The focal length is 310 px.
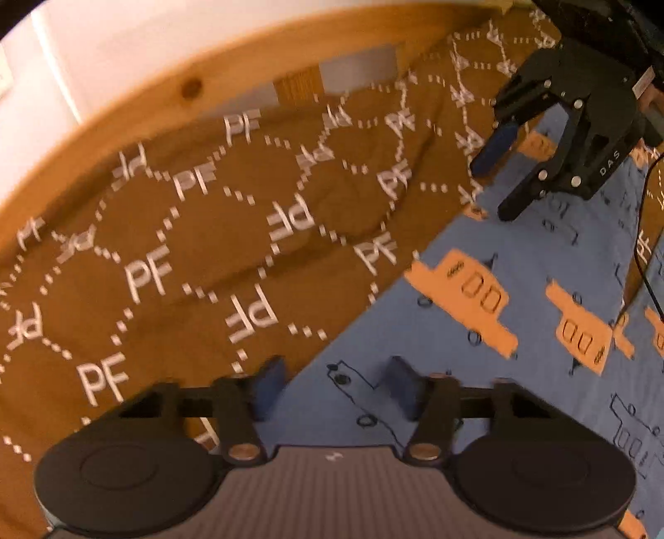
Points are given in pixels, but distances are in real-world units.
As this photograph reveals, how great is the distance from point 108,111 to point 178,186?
0.359 ft

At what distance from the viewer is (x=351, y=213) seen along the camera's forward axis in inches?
7.94

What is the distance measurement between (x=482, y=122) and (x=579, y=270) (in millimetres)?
162

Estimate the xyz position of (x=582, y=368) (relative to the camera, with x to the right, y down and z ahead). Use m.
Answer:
(0.153, 0.050, 0.141)

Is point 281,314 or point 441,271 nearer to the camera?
point 281,314

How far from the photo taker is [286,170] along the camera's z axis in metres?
0.200

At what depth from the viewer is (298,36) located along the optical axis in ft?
0.747

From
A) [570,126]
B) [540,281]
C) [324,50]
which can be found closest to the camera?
[570,126]

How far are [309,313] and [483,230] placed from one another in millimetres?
130

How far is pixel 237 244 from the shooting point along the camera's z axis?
175mm

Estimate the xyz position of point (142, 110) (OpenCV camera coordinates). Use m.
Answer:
(-0.155, -0.143, 0.181)

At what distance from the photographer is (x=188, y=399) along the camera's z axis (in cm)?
8.3

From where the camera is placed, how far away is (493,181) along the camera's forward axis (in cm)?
21.1

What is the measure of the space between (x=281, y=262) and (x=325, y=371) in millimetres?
68

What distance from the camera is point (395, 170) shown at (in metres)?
0.220

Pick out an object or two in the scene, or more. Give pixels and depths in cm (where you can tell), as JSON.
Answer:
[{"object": "pale wooden bed rail", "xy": [174, 78], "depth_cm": 18.5}, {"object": "thin black cable", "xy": [638, 255]}]

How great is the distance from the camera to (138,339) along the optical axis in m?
0.133

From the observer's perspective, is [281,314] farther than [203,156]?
No
